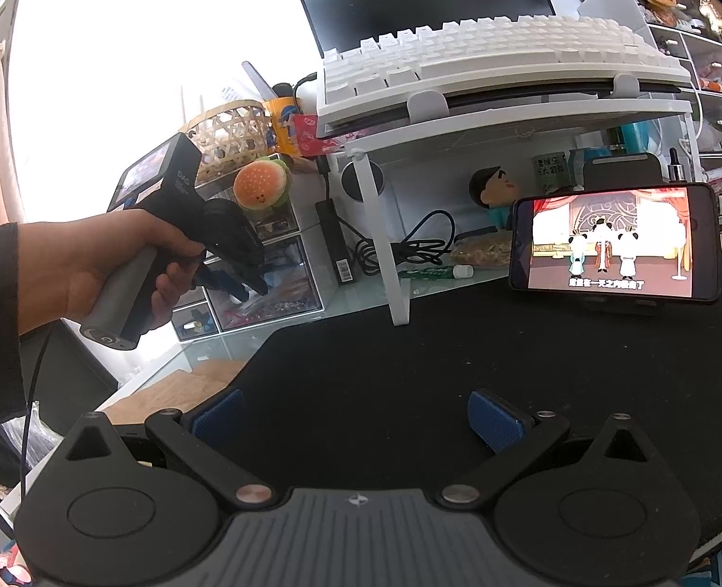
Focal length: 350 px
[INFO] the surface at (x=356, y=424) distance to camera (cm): 17.5
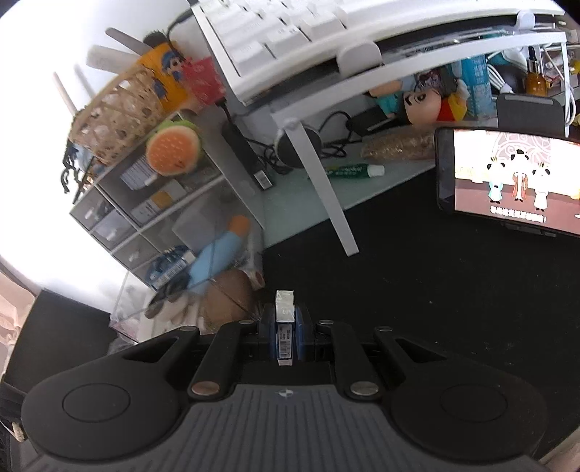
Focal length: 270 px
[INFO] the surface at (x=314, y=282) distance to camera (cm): 25.2
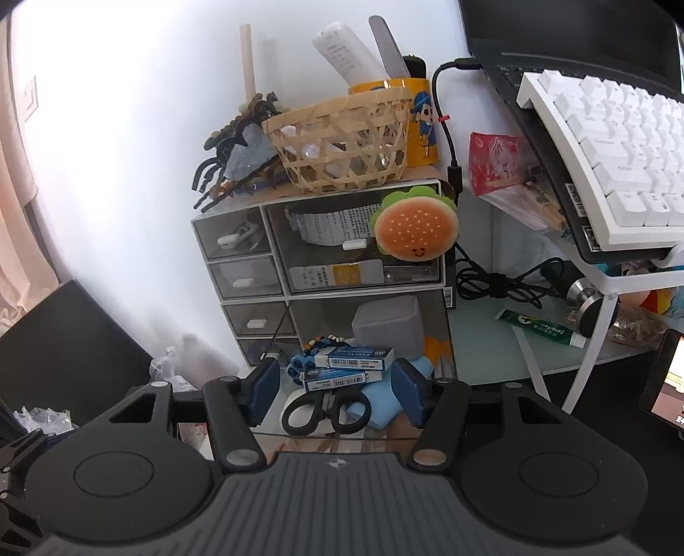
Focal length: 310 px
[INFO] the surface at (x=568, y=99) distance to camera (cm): 13.1
